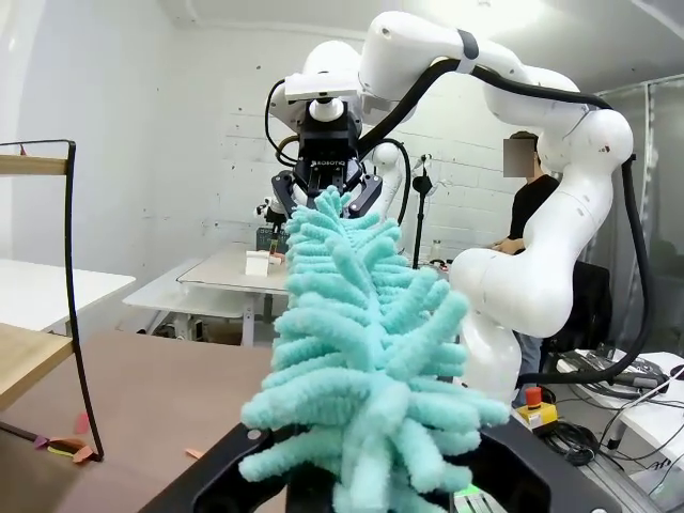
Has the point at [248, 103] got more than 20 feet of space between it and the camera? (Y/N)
N
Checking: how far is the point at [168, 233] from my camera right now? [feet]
approximately 9.9 feet
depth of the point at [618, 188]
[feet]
approximately 9.2 feet
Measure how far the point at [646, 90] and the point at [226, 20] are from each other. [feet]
approximately 12.3 feet
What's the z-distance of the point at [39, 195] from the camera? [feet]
approximately 4.7 feet
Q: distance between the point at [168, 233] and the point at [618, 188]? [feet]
approximately 13.0 feet
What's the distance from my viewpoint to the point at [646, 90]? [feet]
approximately 7.8 feet
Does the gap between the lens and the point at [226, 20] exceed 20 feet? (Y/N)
N
